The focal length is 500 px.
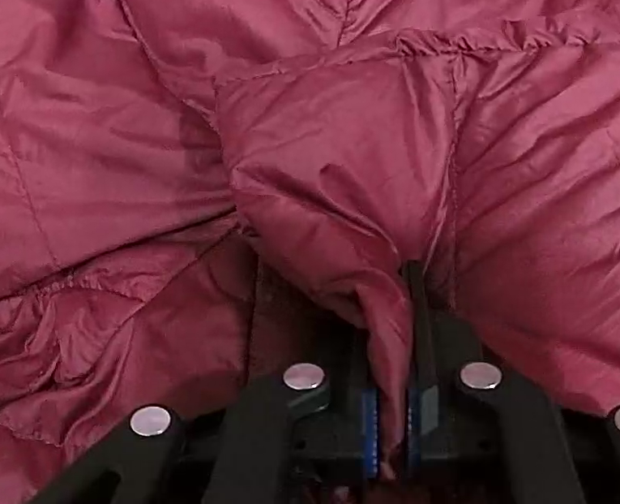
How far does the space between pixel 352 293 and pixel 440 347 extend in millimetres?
22

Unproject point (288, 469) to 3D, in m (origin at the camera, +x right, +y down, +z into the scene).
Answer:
(-0.004, 0.032, 0.069)

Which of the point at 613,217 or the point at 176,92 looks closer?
the point at 613,217

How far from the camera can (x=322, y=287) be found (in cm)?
11.0

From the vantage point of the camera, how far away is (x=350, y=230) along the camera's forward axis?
4.64 inches

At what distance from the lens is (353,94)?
0.136m

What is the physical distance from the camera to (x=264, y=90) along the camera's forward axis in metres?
0.138

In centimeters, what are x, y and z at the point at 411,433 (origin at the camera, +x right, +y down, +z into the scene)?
(1.6, 3.2, 8.2)

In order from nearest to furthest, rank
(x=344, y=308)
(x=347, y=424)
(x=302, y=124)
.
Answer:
(x=347, y=424)
(x=344, y=308)
(x=302, y=124)

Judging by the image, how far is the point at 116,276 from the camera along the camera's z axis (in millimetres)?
150

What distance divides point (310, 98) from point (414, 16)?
4.9 centimetres

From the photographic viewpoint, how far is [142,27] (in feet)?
0.499

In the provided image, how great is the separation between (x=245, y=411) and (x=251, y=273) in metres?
0.065

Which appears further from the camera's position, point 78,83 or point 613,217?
point 78,83

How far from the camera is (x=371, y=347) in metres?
0.098

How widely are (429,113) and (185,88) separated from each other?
0.253 ft

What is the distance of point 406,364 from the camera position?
9.5 cm

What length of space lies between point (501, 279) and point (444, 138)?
0.044m

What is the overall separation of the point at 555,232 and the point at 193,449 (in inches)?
4.26

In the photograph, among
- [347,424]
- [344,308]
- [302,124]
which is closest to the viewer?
[347,424]

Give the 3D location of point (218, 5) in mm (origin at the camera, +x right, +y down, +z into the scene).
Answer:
(-32, -77, 144)

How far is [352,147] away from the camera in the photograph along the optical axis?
5.08 inches

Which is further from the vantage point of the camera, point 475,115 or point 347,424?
point 475,115
